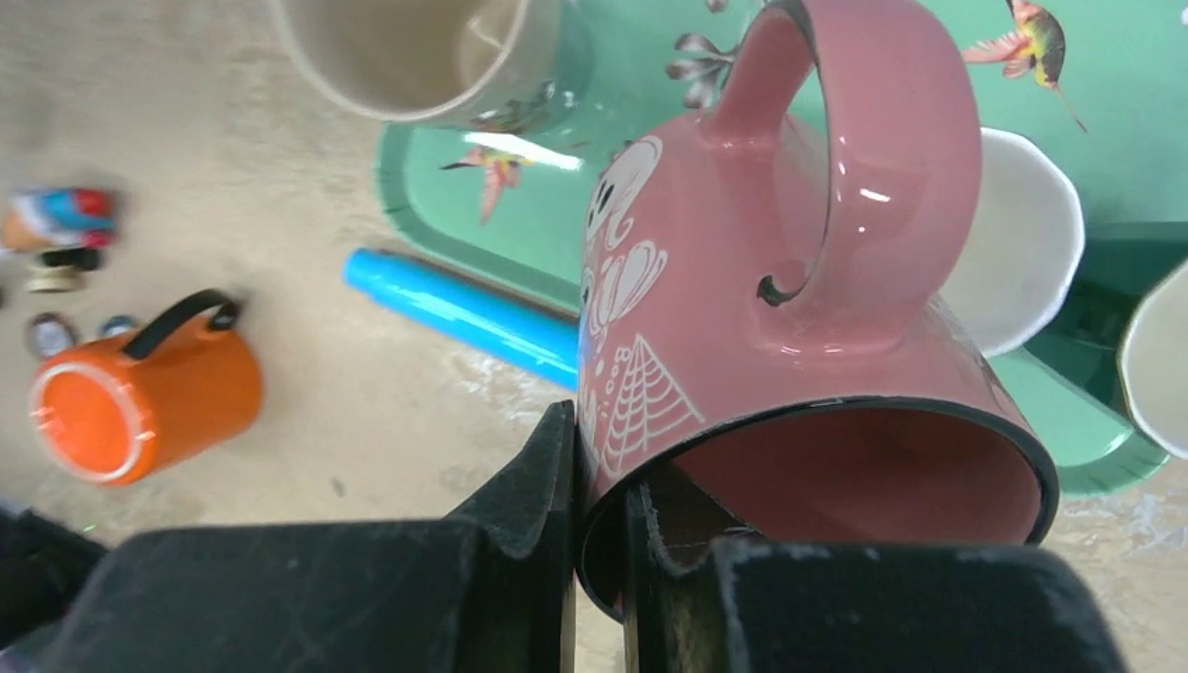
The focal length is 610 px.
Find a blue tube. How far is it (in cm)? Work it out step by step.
Pixel: (496, 325)
Edges: (455, 339), (478, 287)
Span in pixels = sqrt((478 - 455)^2 + (339 - 287)^2) = 57 px
Actual span: about 3.2 cm
Depth = focal length * actual span / span in pixels = 610 * 3.2 / 57 = 34.2 cm
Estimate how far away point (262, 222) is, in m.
0.38
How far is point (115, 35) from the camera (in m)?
0.37
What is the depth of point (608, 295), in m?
0.13
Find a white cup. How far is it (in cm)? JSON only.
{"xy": [1003, 290], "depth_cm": 21.8}
